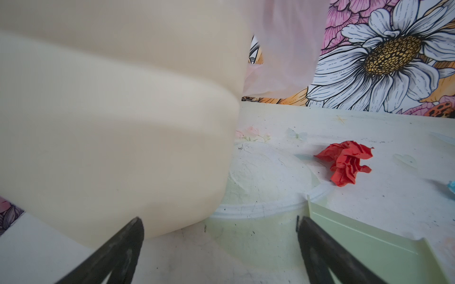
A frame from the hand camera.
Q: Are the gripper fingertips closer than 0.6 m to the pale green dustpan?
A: yes
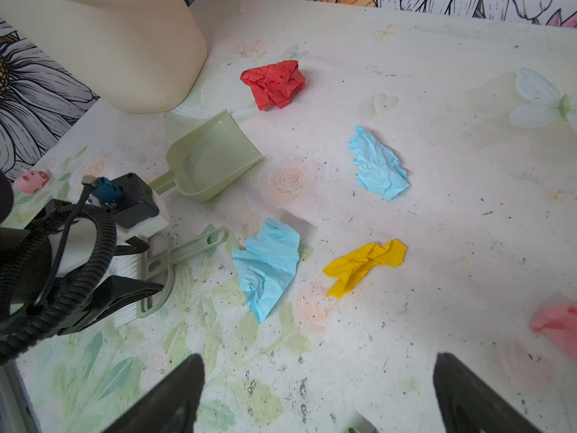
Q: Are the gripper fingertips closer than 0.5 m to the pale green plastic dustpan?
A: yes
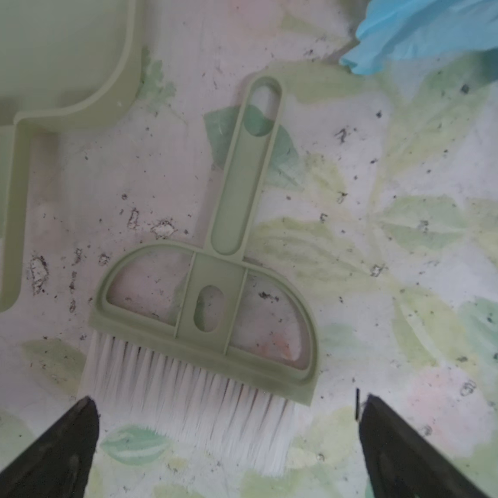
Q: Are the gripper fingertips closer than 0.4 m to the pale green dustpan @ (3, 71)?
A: yes
